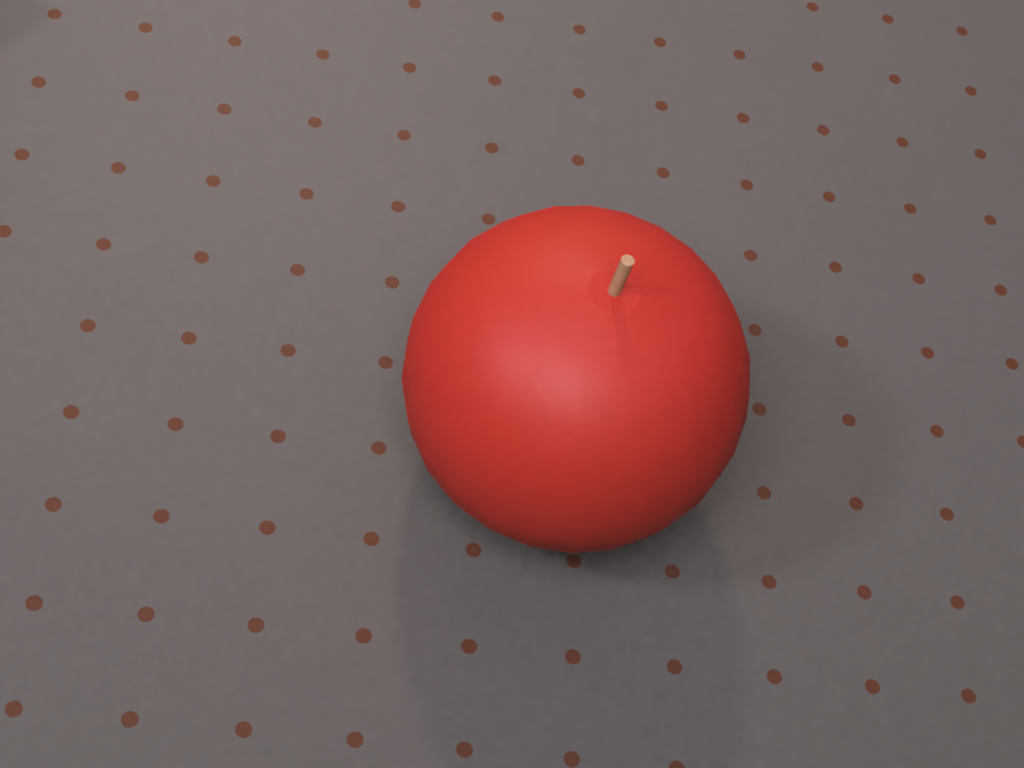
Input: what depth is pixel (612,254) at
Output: 12.2 inches.
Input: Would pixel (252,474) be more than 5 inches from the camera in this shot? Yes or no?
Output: Yes.
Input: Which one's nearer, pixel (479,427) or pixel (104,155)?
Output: Pixel (479,427).
